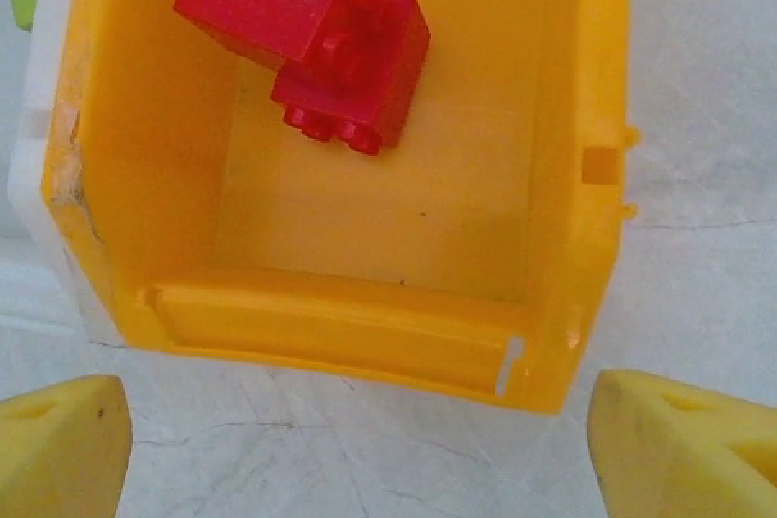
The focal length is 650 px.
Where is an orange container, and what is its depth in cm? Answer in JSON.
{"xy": [443, 264], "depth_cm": 19.7}
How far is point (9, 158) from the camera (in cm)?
23.6
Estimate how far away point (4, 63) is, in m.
0.242
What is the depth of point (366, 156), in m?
0.207
